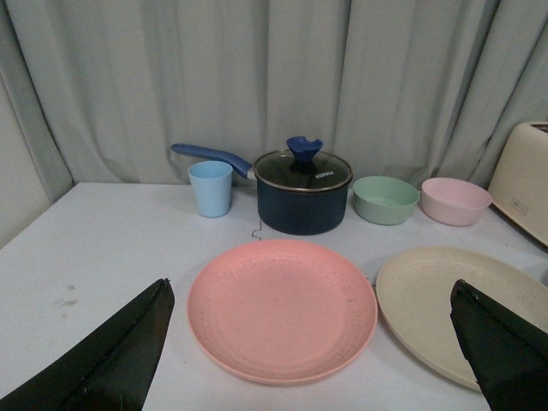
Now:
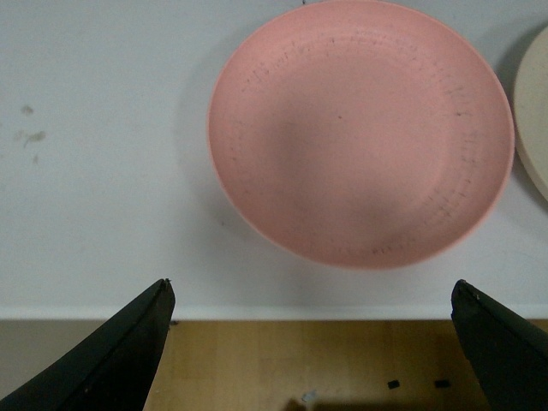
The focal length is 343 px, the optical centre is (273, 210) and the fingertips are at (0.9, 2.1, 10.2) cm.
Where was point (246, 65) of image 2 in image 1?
[219, 269]
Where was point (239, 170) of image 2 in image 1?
[203, 326]
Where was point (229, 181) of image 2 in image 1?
[196, 331]
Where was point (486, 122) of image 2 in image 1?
[365, 304]
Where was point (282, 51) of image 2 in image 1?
[242, 264]
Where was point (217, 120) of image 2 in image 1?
[194, 296]
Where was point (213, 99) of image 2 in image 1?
[194, 284]
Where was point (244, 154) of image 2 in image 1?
[209, 317]
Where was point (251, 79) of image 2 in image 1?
[221, 276]
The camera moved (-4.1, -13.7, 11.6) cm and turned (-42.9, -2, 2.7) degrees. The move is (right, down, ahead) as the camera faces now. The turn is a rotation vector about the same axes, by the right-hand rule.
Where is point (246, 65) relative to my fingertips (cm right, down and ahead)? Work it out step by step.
In image 1: (219, 269)
Lens distortion: small
Corrected for the turn = (219, 269) rotated by (42.9, 2, -2.7) degrees = (220, -10)
Shift in y = -10 - 65 = -75 px
Pixels from centre = -10 - 210 = -220 px
Depth = (focal length × move down - pixels from centre × move ahead) / shift = (343 × (-13.7) - (-220) × 11.6) / (-75) = (-4699.1 - (-2552)) / (-75) = -2147.1 / (-75) = 28.6 cm
Right of the camera = (x - centre x) × depth / focal length = (246 - 273) × 28.6 / 343 = -2.3 cm
Down from the camera = (y - centre y) × depth / focal length = (65 - 210) × 28.6 / 343 = -12.1 cm
From the fingertips = (right, down, depth) - fingertips = (-2.3, -12.1, 28.6) - (0.9, 2.1, 10.2) = (-3.2, -14.2, 18.4) cm
If I closed now, would that point be between the fingertips? no
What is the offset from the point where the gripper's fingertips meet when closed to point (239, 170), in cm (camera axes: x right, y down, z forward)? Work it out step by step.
In image 1: (203, 326)
Lens distortion: small
Corrected for the turn = (203, 326) rotated by (42.9, 2, -2.7) degrees = (213, 59)
Shift in y = 59 - 170 = -111 px
Pixels from centre = 59 - 210 = -151 px
Depth = (focal length × move down - pixels from centre × move ahead) / shift = (343 × (-13.7) - (-151) × 11.6) / (-111) = (-4699.1 - (-1751.6)) / (-111) = -2947.5 / (-111) = 26.6 cm
Right of the camera = (x - centre x) × depth / focal length = (239 - 273) × 26.6 / 343 = -2.6 cm
Down from the camera = (y - centre y) × depth / focal length = (170 - 210) × 26.6 / 343 = -3.1 cm
From the fingertips = (right, down, depth) - fingertips = (-2.6, -3.1, 26.6) - (0.9, 2.1, 10.2) = (-3.5, -5.2, 16.4) cm
If I closed now, would that point be between the fingertips? no
